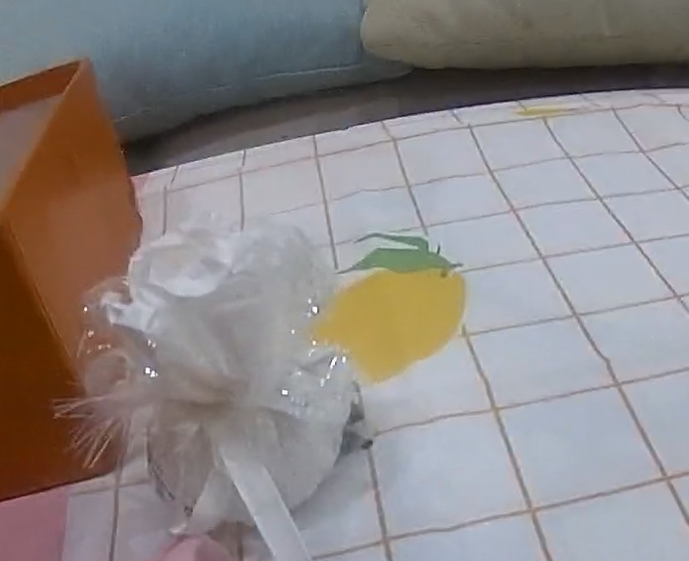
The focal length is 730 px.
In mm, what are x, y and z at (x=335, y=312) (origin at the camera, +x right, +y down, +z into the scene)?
(-4, 14, 327)

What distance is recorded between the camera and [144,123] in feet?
1.79

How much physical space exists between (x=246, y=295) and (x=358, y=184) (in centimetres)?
25.0

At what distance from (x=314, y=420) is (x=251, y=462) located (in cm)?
2.6

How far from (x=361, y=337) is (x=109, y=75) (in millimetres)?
329

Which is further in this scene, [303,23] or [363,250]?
[303,23]

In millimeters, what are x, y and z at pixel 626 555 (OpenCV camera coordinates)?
(84, 80, 200)

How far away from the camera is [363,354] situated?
0.30m

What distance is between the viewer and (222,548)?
22.4 centimetres

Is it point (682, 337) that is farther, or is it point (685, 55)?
point (685, 55)

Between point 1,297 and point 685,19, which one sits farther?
point 685,19

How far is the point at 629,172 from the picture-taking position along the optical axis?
1.290 ft

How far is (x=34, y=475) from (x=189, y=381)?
12.0 cm

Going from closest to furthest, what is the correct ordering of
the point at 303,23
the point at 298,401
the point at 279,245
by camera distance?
the point at 279,245, the point at 298,401, the point at 303,23

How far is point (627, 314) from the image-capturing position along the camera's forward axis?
293 mm

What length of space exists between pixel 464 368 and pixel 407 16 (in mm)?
310

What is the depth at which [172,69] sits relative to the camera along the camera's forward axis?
525mm

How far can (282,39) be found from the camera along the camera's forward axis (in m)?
0.53

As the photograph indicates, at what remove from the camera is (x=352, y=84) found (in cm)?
55.3

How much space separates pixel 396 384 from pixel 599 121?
25.7 centimetres

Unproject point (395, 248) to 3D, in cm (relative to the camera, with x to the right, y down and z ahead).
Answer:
(2.4, -1.5, 36.1)

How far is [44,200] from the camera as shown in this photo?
0.25m

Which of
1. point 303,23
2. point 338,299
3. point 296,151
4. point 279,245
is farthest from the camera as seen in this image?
point 303,23
